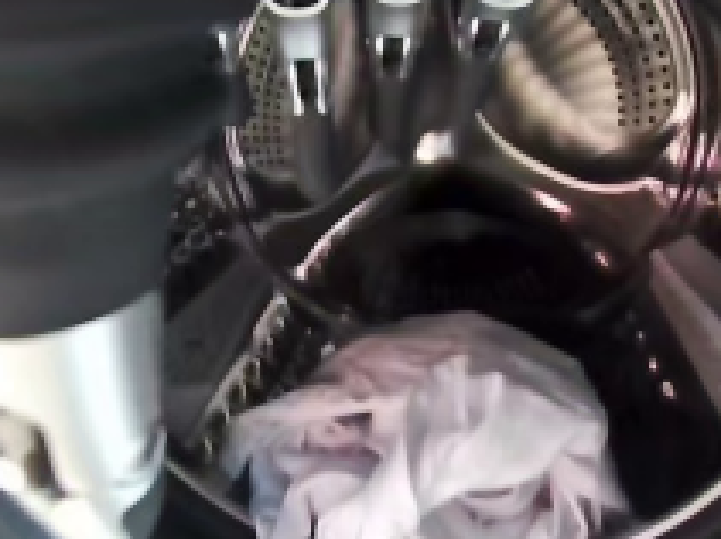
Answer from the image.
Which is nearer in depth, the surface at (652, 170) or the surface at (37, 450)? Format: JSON {"estimate": "surface at (37, 450)"}
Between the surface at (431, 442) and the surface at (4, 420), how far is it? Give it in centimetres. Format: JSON {"estimate_cm": 26.1}
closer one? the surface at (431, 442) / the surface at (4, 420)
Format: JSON {"estimate": "surface at (4, 420)"}
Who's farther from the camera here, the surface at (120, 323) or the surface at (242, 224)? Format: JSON {"estimate": "surface at (242, 224)"}
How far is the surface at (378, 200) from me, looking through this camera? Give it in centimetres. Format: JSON {"estimate_cm": 67.1}
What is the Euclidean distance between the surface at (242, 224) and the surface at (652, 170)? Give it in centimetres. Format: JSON {"estimate_cm": 44.7}
